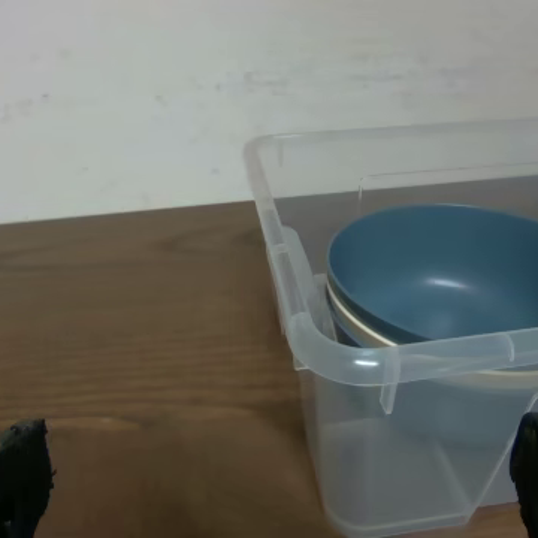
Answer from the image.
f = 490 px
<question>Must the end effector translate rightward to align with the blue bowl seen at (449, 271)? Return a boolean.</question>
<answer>True</answer>
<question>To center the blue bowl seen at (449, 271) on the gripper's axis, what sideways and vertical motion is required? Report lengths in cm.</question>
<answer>Right 12.9cm, down 8.4cm.</answer>
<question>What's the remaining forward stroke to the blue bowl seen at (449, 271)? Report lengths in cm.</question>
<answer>About 24.6cm.</answer>
